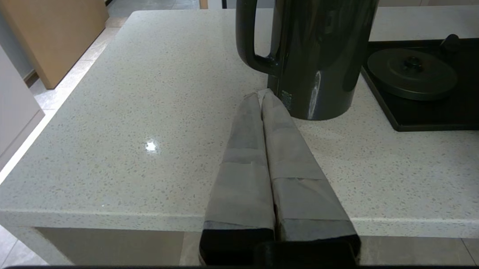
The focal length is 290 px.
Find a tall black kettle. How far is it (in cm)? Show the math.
Pixel: (322, 35)
Endpoints: (235, 37), (369, 37)
Size in the image = 369 − 235 = 134 px
Real size ≈ 17.2 cm
Distance from the camera = focal length × real size ÷ size in the image = 290 × 17.2 ÷ 134 = 37.2 cm
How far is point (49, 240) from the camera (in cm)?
40.1
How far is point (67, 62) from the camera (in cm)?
243.0
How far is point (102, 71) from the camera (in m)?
0.59
